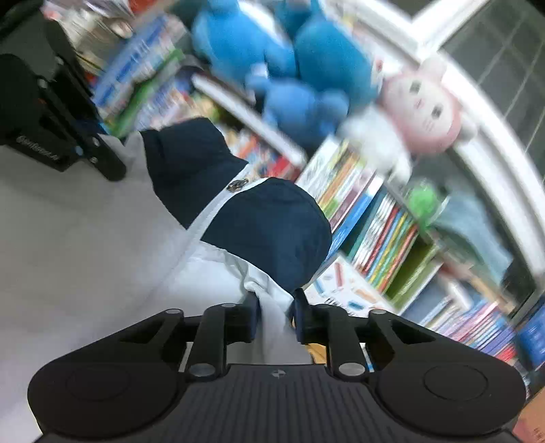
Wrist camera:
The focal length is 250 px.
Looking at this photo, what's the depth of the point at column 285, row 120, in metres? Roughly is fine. 0.32m
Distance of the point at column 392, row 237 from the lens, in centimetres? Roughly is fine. 34cm
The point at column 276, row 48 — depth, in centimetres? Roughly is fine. 29cm
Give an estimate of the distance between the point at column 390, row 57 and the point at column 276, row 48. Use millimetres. 257mm
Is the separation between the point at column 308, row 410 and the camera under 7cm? yes
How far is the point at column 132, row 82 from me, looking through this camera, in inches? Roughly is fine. 11in
